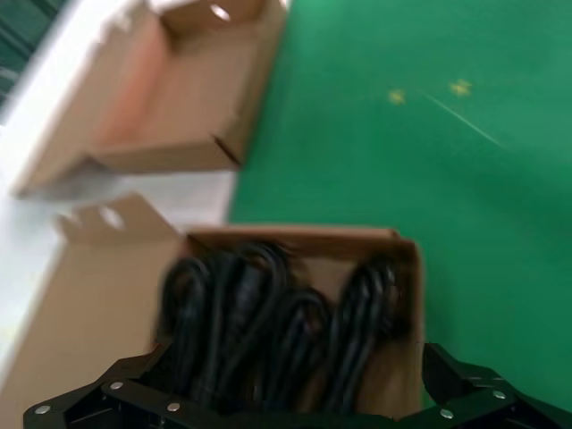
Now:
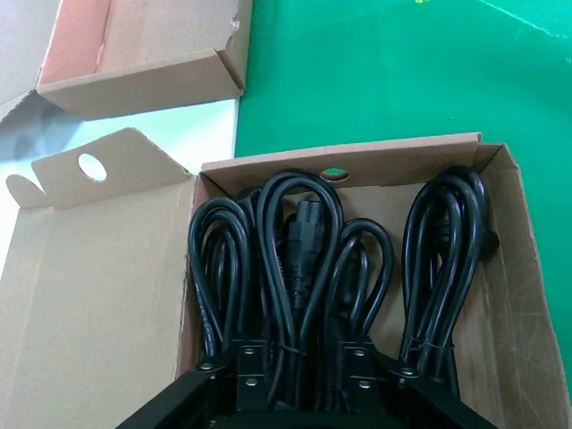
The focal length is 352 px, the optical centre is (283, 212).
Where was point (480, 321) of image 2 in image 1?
[394, 399]
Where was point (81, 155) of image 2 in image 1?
[103, 208]
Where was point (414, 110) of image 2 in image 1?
[372, 197]
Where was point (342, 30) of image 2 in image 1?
[328, 121]
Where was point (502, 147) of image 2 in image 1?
[413, 243]
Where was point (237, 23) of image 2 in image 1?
[236, 115]
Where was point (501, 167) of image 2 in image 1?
[417, 261]
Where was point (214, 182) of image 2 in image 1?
[199, 241]
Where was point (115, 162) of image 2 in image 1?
[127, 216]
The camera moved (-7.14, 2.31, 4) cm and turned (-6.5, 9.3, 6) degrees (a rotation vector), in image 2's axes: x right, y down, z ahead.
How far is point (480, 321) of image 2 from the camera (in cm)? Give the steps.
Match in image 1: (394, 399)
Lens distortion: small
Corrected for the turn = (394, 399) rotated by (6.5, -9.3, -6) degrees = (345, 336)
Parallax in x = 345 - 480 = -135 px
Pixels from centre = 345 - 283 = 62 px
Depth = (focal length × move right - pixels from centre × move ahead) / parallax = (352 × (-7.14) - 62 × 4) / (-135) = (-2513.28 - 248) / (-135) = -2761.28 / (-135) = 20.5 cm
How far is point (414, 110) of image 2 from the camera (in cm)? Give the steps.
Match in image 1: (372, 197)
Lens distortion: small
Corrected for the turn = (372, 197) rotated by (6.5, -9.3, -6) degrees = (310, 151)
Parallax in x = 310 - 414 = -104 px
Pixels from centre = 310 - 283 = 27 px
Depth = (focal length × move right - pixels from centre × move ahead) / parallax = (352 × (-7.14) - 27 × 4) / (-104) = (-2513.28 - 108) / (-104) = -2621.28 / (-104) = 25.2 cm
